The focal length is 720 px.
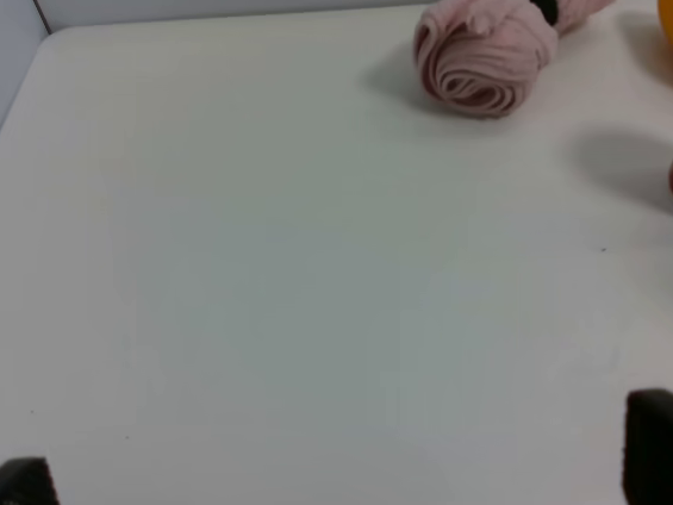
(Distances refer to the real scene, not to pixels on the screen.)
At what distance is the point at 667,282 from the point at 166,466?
1.048ft

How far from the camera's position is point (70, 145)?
58.0 centimetres

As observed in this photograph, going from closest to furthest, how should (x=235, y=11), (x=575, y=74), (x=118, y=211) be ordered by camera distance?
1. (x=118, y=211)
2. (x=575, y=74)
3. (x=235, y=11)

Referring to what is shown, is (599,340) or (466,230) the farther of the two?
(466,230)

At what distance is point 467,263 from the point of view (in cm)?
47.5

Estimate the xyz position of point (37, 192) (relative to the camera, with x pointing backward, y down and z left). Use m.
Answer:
(-0.548, -0.045, 0.224)

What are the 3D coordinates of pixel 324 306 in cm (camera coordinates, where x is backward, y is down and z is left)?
(-46.0, 3.5, 0.8)

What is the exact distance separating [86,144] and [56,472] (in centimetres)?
27.8

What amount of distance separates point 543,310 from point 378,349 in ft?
0.347

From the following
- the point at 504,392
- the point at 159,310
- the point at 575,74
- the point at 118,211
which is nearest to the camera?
the point at 504,392

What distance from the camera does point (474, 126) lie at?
561 mm

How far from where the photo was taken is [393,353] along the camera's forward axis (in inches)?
17.10

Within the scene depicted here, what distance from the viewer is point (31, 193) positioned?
1.796 ft

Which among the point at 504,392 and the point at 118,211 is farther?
the point at 118,211

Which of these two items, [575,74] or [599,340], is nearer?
[599,340]

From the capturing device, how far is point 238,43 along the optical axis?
0.659 m

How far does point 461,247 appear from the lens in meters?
0.484

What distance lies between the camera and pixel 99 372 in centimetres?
43.9

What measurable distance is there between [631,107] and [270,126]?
0.923 feet

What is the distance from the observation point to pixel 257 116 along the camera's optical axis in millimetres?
590

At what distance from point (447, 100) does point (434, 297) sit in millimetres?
180

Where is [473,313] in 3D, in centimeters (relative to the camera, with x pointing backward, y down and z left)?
(-44.9, 3.8, -8.5)

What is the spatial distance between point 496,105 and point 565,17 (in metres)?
0.100
